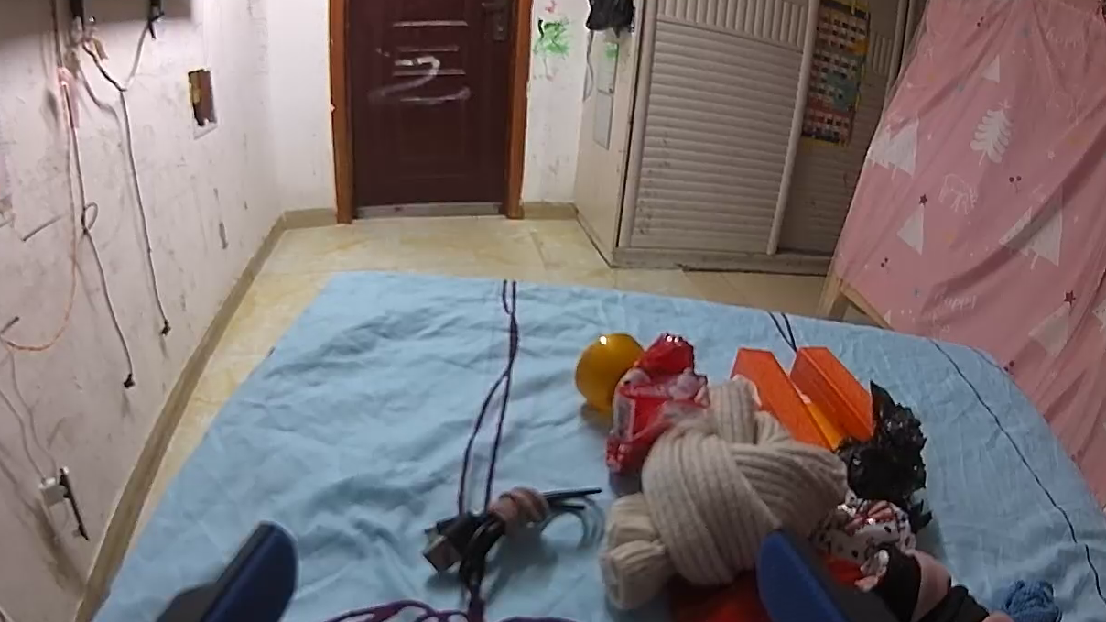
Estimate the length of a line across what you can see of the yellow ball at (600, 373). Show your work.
Physical size: about 3.9 cm
Opposite edges: (586, 400), (622, 333)
Size in pixels = sqrt((622 - 586)^2 + (400 - 333)^2) = 76 px
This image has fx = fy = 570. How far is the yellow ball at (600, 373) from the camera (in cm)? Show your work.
Distance = focal length * physical size / size in pixels = 570 * 3.9 / 76 = 29.2 cm
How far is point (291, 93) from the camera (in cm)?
214.1
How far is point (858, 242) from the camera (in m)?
1.657
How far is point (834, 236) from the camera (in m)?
2.377
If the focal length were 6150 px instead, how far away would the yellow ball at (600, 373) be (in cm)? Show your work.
Distance = focal length * physical size / size in pixels = 6150 * 3.9 / 76 = 315.6 cm
